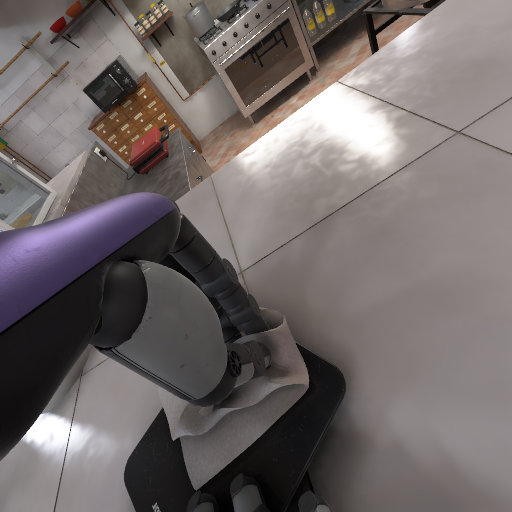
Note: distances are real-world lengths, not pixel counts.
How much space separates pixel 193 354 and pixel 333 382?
6.15 inches

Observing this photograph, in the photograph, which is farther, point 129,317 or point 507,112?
point 507,112

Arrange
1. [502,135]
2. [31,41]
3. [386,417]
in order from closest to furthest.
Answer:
[386,417], [502,135], [31,41]

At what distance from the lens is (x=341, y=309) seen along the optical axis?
0.974 ft

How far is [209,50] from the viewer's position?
2659 millimetres

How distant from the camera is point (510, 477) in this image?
176 mm

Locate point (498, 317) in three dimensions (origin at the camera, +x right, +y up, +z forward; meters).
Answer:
(0.195, -0.049, 0.224)

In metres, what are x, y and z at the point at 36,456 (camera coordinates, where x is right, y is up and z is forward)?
(-0.326, -0.297, 0.415)

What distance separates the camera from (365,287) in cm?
29.7

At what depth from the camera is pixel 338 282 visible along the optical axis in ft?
1.039

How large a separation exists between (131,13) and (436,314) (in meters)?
3.980

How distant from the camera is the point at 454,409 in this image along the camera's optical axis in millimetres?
208

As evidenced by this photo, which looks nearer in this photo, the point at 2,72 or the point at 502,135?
the point at 502,135

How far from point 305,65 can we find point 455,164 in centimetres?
324.6

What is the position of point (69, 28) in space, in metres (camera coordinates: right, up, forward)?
(-1.820, 2.221, 2.731)

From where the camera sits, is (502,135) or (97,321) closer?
(97,321)

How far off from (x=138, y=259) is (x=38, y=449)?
48.6 cm

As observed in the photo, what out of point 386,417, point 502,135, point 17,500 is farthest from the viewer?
point 17,500

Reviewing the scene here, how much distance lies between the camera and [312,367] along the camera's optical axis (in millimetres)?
260

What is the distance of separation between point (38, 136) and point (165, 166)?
2.853 metres

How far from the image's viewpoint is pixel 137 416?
0.359 metres

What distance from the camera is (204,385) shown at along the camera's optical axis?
6.06 inches

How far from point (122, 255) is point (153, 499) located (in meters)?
0.276
